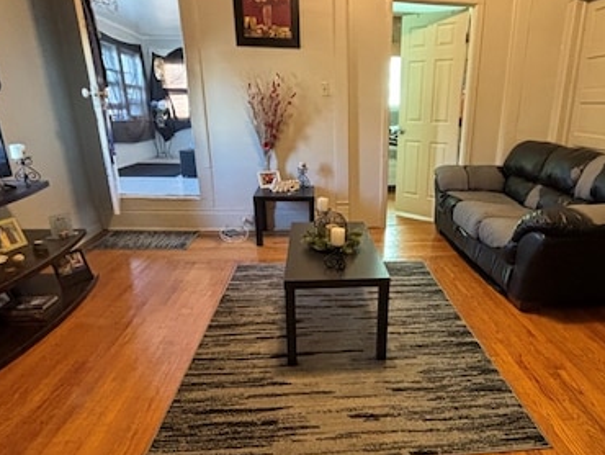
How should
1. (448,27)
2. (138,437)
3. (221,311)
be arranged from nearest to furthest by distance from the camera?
(138,437), (221,311), (448,27)

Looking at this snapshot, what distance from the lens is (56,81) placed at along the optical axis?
3778 millimetres

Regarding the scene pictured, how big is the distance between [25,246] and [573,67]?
4438 millimetres

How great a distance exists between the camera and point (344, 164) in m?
4.01

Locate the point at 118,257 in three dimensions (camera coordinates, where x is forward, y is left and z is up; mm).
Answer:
(3567, 1363, -251)

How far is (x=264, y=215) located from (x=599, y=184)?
8.50ft

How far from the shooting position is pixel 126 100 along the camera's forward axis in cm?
630

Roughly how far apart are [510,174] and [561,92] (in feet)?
3.27

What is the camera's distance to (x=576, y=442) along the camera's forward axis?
143 cm

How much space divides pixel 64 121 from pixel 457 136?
11.1 ft

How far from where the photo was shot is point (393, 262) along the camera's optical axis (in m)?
3.27

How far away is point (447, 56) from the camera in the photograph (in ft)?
13.4

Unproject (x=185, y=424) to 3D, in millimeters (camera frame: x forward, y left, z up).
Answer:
(1713, 435, -771)

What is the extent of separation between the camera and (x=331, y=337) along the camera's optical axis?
2.23 m

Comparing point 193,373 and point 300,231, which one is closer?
point 193,373

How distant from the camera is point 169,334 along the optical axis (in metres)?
2.40

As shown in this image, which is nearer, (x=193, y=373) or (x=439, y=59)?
(x=193, y=373)

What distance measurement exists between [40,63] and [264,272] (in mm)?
2259

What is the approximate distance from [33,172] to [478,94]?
3.56 m

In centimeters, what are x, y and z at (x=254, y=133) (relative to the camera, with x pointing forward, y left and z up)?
(395, 38, 81)

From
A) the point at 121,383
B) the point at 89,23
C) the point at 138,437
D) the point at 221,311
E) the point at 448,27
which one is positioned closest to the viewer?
the point at 138,437

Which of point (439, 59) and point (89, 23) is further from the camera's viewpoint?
point (439, 59)

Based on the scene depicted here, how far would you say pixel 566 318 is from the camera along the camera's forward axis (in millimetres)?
2308
